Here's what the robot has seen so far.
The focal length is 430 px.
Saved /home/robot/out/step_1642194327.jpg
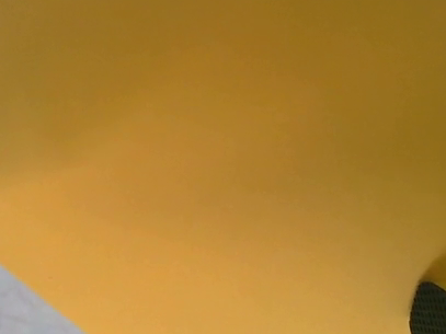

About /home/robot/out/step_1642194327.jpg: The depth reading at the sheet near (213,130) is 8.9 centimeters.
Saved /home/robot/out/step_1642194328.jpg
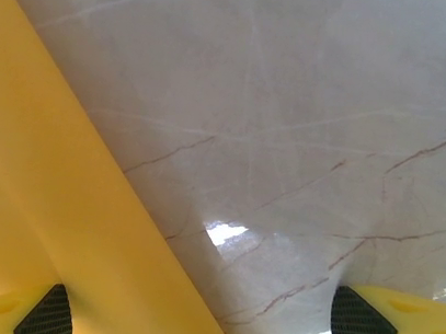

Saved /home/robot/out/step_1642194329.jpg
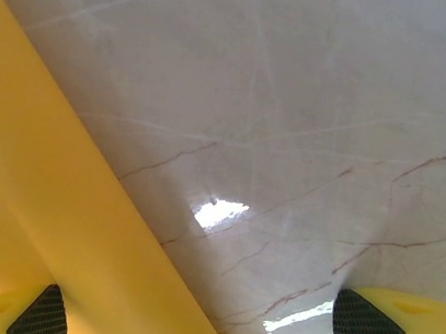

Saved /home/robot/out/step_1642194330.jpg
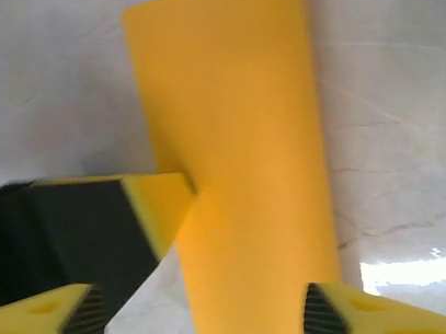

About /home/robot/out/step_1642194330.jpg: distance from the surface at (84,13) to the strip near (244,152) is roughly 9.8 centimeters
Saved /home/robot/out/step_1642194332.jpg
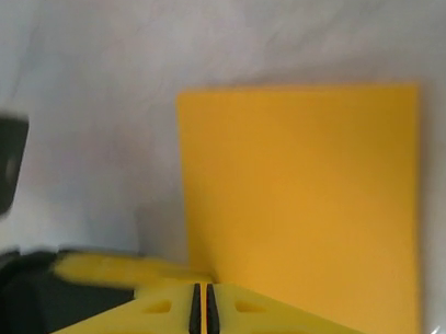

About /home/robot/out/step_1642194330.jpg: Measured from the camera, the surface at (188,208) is 19.1 centimeters away.
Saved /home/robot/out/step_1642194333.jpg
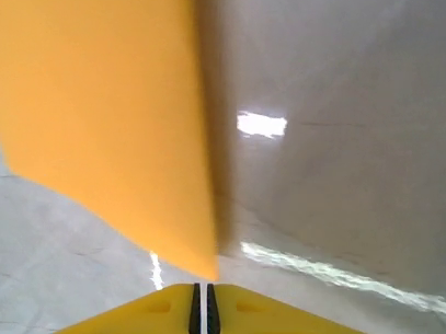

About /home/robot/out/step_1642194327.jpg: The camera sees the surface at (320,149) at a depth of 8.4 centimeters.
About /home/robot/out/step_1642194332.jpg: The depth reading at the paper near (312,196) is 14.3 centimeters.
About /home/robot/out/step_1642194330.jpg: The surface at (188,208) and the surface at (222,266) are 3.4 centimeters apart.
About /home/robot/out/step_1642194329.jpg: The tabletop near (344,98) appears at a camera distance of 6.9 centimeters.
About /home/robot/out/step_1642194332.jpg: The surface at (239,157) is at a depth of 15.9 centimeters.
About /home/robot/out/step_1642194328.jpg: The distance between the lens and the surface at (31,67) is 7.1 centimeters.
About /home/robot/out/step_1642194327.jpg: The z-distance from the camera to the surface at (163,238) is 10.9 centimeters.
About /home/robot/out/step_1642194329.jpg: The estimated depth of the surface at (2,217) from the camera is 8.4 centimeters.
